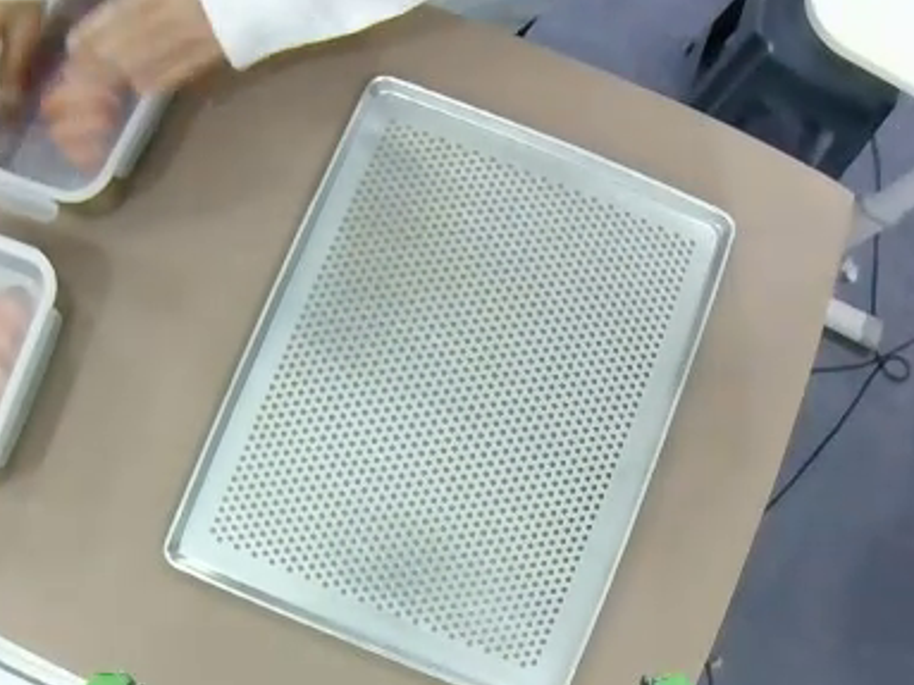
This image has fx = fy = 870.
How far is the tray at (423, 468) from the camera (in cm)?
65.7
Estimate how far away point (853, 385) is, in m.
1.53
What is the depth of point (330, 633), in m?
0.60
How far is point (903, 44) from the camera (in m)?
0.65
